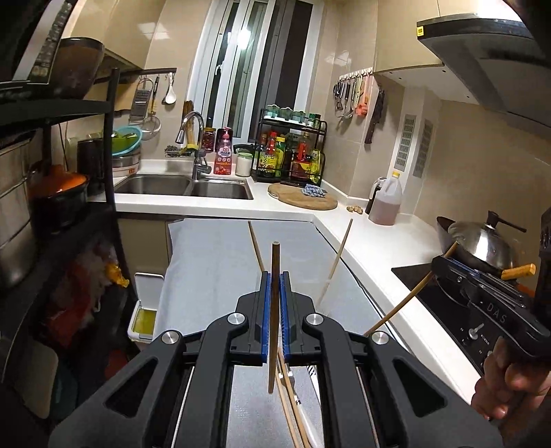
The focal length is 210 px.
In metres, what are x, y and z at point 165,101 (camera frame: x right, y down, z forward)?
(-0.637, -0.709, 0.950)

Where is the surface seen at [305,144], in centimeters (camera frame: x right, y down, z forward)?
(17.5, -46.2, 117.0)

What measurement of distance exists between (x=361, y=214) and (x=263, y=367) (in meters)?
0.844

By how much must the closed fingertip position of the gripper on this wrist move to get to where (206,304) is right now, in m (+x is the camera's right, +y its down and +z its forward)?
(-0.147, 0.135, 0.277)

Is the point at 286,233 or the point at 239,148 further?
the point at 239,148

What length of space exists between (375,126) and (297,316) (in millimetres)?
1022

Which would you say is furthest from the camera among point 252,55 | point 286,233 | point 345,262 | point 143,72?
point 252,55

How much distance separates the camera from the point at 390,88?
76.4cm

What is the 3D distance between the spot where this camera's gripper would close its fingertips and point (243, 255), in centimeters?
47.6

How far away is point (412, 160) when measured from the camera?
81.9cm

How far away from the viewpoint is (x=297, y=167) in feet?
3.887

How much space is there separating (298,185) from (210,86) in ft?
2.810

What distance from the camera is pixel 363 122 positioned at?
2.786 ft

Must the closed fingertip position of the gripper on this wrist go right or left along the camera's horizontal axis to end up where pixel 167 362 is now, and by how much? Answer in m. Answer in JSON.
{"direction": "left", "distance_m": 0.036}

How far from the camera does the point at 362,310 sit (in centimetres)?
45.3

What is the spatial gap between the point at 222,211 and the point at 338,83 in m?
0.999

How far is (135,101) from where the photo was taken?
89.1 centimetres

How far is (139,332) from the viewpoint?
27.06 inches

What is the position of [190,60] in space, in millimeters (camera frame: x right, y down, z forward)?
(-504, -966, 893)

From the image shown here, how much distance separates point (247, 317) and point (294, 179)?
1.178 m

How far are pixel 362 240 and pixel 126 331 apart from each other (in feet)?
3.334

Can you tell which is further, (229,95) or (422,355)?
(229,95)

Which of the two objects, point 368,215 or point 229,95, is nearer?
point 368,215

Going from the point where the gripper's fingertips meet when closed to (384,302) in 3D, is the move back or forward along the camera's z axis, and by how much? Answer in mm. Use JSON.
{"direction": "forward", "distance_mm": 306}

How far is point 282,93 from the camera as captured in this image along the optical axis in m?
1.196

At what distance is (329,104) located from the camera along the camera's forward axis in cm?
113.5

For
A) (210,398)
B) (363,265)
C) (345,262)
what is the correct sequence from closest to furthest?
(210,398), (363,265), (345,262)
